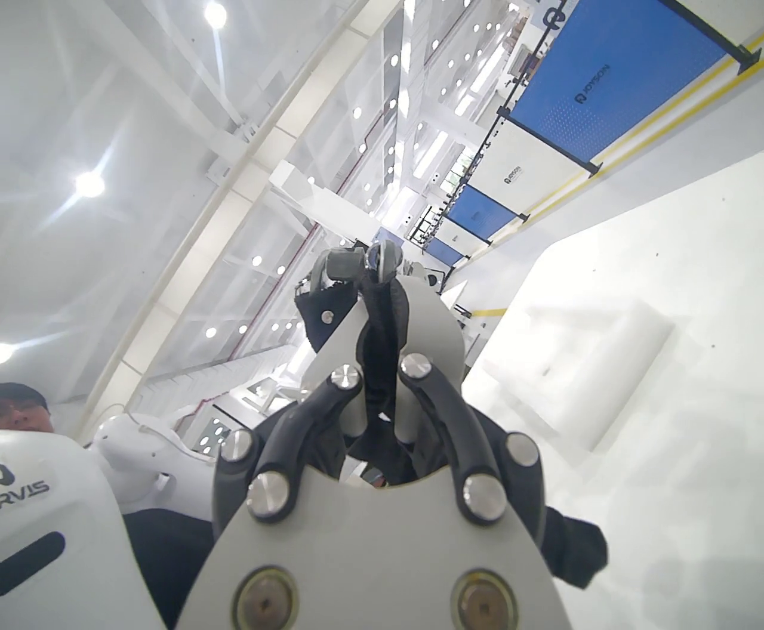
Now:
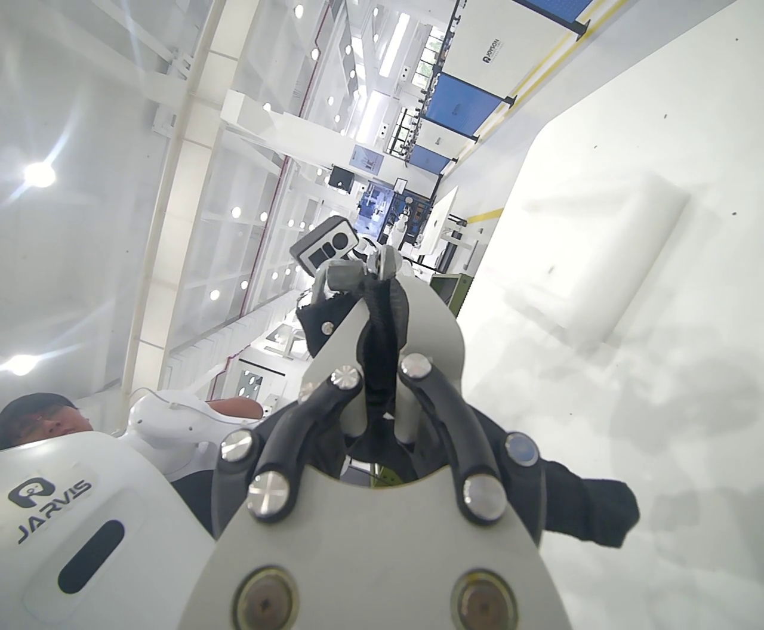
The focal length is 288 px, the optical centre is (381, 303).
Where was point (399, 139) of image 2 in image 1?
[420, 230]
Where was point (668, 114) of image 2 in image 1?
[661, 253]
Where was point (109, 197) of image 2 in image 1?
[146, 220]
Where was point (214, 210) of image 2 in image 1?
[237, 254]
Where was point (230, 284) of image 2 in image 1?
[229, 326]
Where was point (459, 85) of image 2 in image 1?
[481, 196]
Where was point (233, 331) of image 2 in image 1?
[217, 373]
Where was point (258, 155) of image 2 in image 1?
[291, 217]
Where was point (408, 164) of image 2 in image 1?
[424, 252]
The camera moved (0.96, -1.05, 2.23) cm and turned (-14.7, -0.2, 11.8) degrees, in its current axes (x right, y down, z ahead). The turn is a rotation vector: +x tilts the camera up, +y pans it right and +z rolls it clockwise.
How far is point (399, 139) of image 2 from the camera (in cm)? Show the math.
Same point in image 1: (420, 230)
Lens distortion: small
Without the rotation = (420, 230) rotated by (14.7, 0.2, -11.8) degrees = (400, 137)
Shift in y = 137 - 139 = -2 px, too small to triangulate
Depth ~ 576.8 cm
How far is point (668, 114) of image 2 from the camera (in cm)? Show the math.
Same point in image 1: (661, 253)
Lens distortion: too large to triangulate
Depth ~ 28.3 cm
